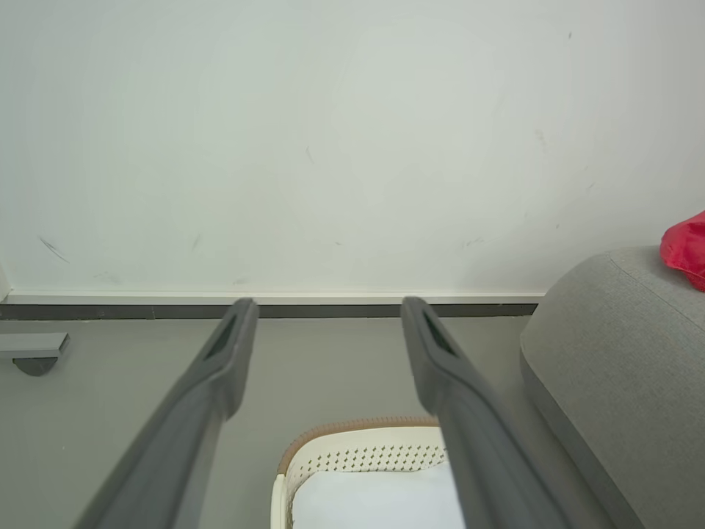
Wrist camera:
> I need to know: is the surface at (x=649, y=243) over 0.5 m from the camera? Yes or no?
yes
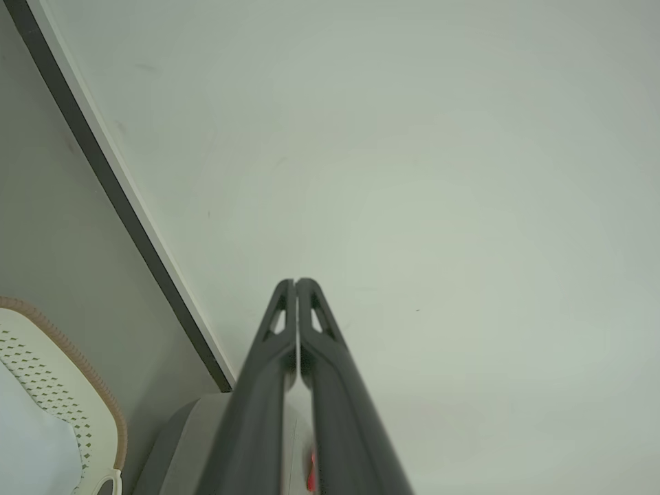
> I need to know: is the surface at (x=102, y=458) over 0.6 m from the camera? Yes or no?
no
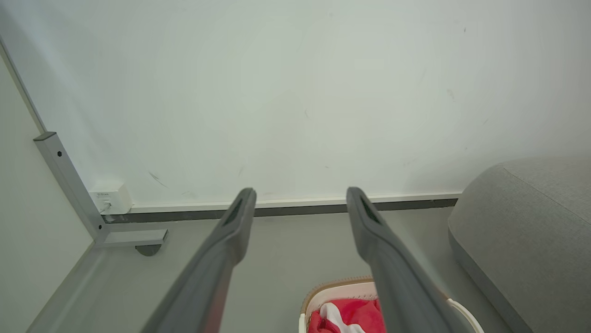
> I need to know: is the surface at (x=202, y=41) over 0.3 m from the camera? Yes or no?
yes
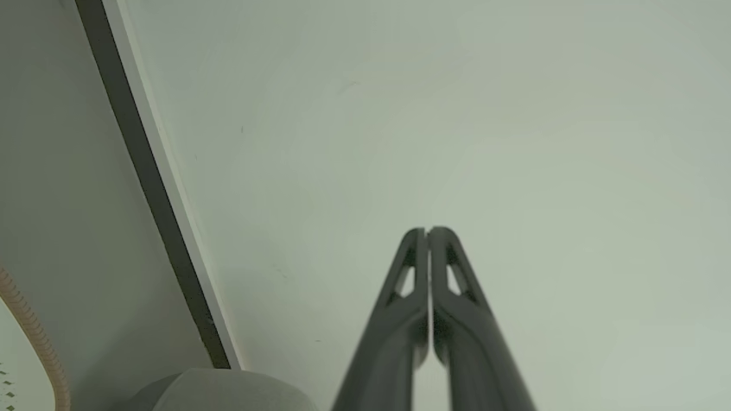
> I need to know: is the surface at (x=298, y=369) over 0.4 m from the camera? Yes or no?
yes
